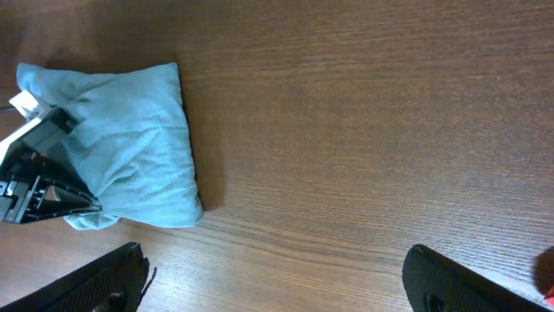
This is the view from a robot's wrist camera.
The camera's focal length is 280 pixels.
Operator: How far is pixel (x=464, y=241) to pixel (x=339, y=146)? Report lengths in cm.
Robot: 12.4 cm
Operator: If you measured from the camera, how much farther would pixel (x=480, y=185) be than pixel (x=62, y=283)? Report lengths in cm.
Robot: 15.0 cm
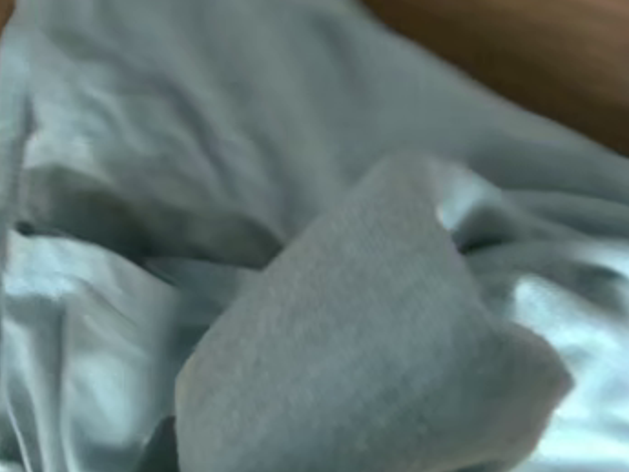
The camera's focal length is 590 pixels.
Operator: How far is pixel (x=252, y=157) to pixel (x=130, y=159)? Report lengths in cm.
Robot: 3.8 cm
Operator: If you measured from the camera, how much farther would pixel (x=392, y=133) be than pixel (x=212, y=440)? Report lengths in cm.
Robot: 10.4 cm
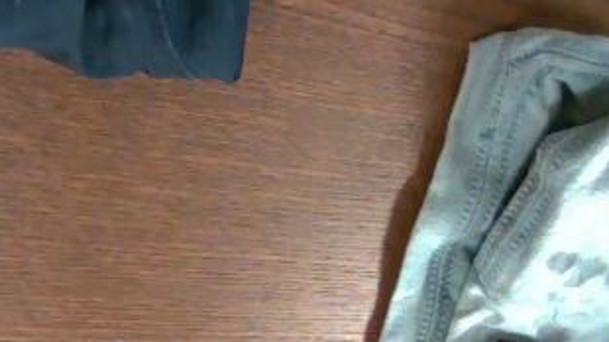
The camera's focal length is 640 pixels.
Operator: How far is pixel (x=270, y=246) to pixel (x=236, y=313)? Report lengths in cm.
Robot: 2.5 cm
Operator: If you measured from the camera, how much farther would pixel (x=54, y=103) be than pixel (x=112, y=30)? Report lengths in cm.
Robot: 2.7 cm
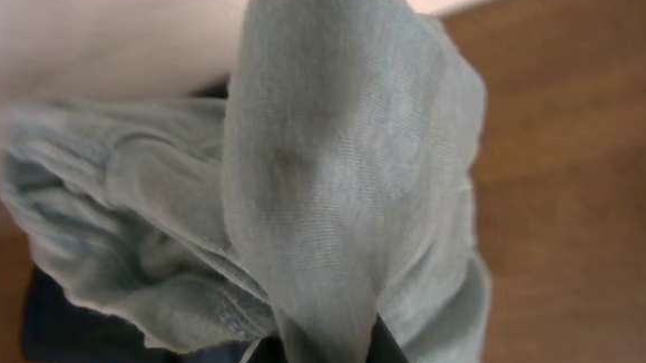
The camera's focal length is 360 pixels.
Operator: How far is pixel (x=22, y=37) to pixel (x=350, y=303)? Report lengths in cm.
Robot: 30.9 cm
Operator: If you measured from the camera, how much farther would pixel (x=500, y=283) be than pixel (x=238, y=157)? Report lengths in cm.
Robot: 19.2 cm
